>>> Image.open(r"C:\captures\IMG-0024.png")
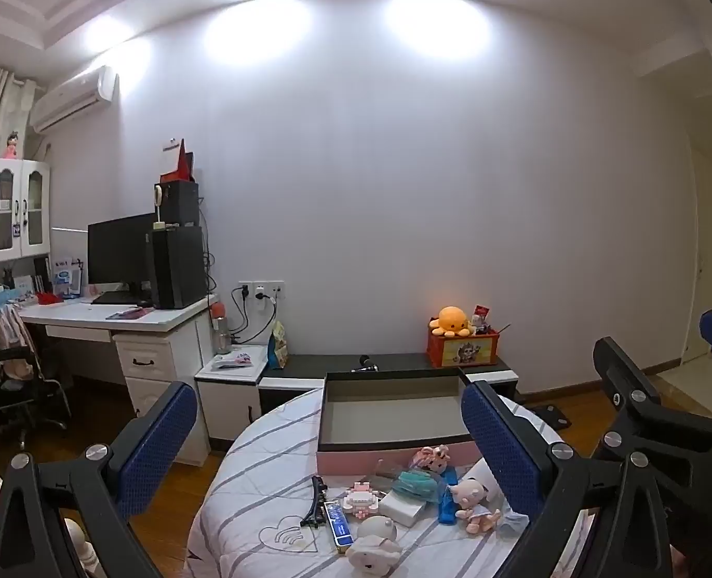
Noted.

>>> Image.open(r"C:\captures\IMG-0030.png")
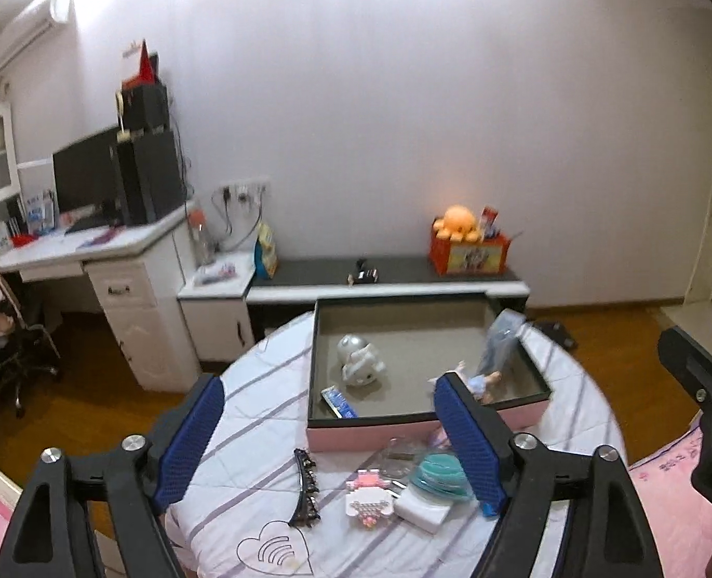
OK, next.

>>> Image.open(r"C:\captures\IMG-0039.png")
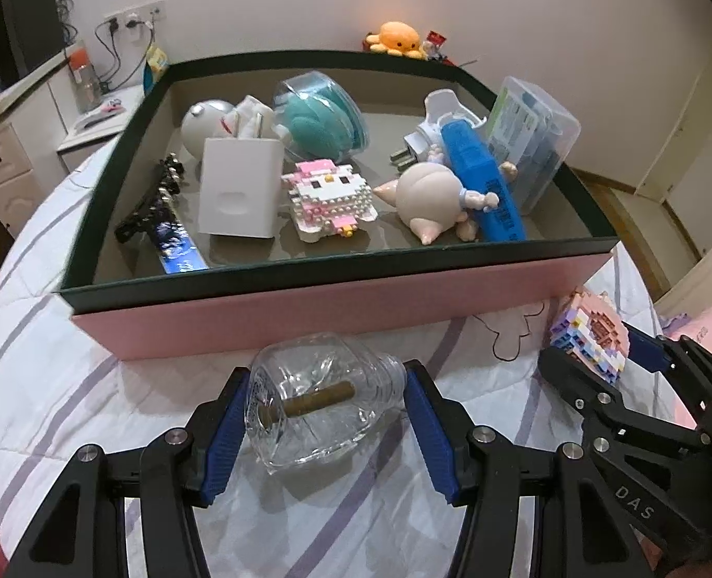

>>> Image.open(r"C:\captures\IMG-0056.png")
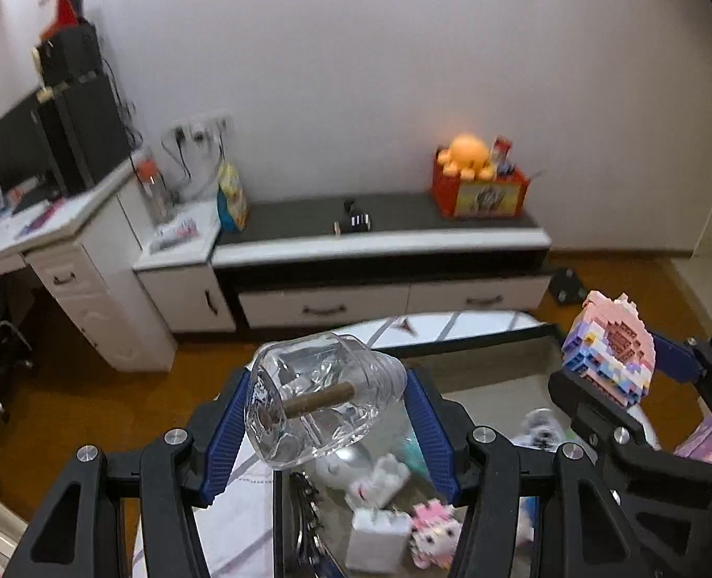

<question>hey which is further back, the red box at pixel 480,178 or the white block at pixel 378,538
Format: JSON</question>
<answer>{"answer": "red box"}</answer>
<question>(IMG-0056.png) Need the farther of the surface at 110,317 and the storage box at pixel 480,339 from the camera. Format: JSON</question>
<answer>{"answer": "surface at 110,317"}</answer>
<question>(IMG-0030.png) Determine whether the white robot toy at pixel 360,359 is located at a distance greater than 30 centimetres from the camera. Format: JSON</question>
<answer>{"answer": true}</answer>
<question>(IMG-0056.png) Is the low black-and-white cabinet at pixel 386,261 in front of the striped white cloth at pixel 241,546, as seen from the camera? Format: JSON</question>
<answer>{"answer": false}</answer>
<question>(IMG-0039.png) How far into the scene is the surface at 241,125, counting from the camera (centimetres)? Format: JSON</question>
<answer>{"answer_cm": 14.6}</answer>
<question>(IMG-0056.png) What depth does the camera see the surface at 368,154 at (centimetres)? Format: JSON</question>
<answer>{"answer_cm": 110.3}</answer>
